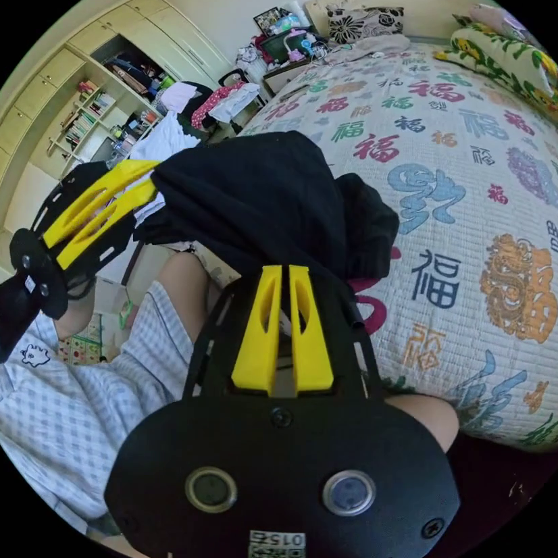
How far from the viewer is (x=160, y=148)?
0.555m

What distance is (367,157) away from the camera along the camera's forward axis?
1.407ft

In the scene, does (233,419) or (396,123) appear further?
(396,123)

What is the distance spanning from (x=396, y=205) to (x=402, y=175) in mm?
97

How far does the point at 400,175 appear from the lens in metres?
0.360

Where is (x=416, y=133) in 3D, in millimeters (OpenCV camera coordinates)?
(397, -415, 363)

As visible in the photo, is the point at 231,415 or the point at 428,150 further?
the point at 428,150

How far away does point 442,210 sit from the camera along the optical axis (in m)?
0.287

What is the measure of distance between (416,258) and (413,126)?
45.7 cm

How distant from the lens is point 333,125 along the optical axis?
0.554m

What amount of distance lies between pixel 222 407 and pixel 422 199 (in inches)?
18.45

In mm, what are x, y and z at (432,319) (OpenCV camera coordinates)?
(245, 67, 243)

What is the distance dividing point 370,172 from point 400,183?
0.292 feet

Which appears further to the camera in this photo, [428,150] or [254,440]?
[428,150]

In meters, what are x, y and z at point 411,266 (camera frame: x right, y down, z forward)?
(0.234, -0.021, 0.290)

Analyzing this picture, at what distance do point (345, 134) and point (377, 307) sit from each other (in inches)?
22.62

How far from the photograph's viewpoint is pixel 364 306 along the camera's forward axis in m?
0.314

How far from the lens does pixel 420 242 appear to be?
29.3 cm

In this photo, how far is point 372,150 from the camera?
0.428m

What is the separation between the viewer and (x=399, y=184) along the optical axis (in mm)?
356

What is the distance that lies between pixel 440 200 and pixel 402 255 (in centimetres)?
16.6
